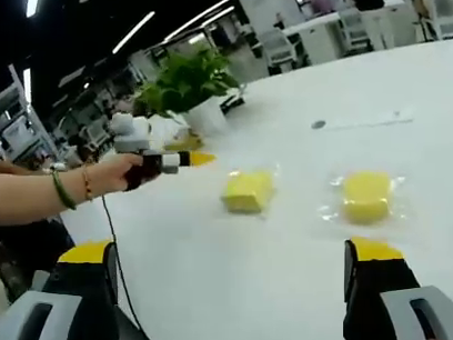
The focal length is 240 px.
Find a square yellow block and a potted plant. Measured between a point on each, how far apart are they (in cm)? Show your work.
Square yellow block: at (366, 189), depth ≈ 29.2 cm
Potted plant: at (189, 85), depth ≈ 75.5 cm
Difference in the image plane ≈ 41.8 cm
Depth difference = 75.5 - 29.2 = 46.3 cm
Total distance = √(difference in the image plane² + depth difference²) = √(41.8² + 46.3²) = 62.4 cm
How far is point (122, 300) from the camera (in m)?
0.351
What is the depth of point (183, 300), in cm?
31.2
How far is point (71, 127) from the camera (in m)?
4.624
